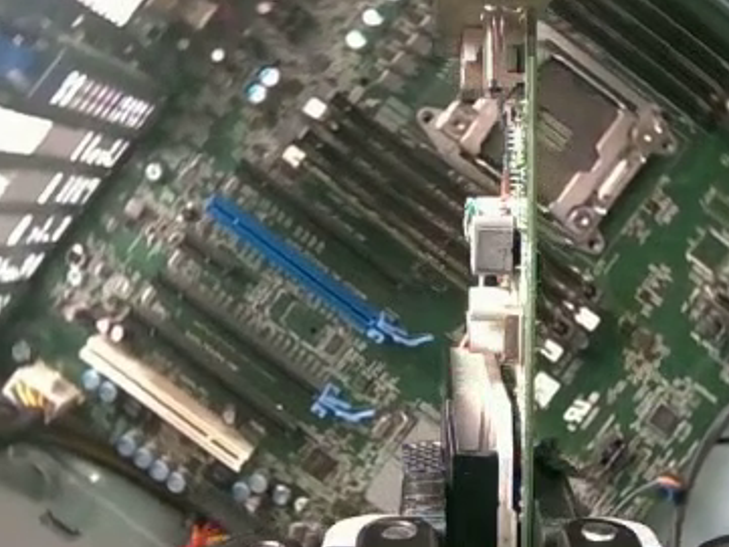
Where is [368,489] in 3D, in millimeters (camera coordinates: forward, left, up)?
(361, -2, -96)

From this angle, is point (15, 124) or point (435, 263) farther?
point (435, 263)

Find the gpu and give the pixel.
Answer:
[505, 340]

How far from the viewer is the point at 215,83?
359 mm

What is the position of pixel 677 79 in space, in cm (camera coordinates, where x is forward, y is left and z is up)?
(34.2, -14.1, 8.7)

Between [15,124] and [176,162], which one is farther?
[176,162]

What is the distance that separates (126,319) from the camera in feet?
1.20

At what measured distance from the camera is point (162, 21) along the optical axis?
0.34 metres

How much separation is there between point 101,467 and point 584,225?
0.24m

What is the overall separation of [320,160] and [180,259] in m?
0.08

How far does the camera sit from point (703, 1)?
0.34m

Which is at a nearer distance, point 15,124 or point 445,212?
point 15,124

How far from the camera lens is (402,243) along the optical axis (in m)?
0.35

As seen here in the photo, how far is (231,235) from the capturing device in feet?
1.19

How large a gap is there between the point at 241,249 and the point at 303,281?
0.110ft

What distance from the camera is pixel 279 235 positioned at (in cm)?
36.1

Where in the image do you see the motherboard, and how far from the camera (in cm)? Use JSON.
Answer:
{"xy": [691, 261], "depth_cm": 34.8}

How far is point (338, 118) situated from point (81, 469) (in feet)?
0.62

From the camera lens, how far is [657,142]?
343 millimetres
